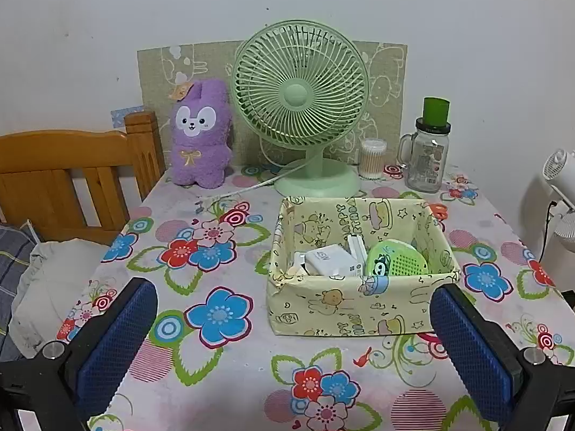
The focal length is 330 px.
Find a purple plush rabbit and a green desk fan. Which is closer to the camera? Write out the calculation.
Purple plush rabbit: at (200, 120), depth ≈ 64.0 cm
Green desk fan: at (298, 79), depth ≈ 46.9 cm
Compare the depths: 46.9 < 64.0
Closer: green desk fan
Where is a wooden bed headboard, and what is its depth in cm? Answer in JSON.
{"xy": [27, 168], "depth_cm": 73.0}
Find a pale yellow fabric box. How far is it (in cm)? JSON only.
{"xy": [319, 307], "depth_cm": 31.5}
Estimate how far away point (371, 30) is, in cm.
63.0
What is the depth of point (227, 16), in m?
0.618
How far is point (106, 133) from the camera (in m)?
0.699
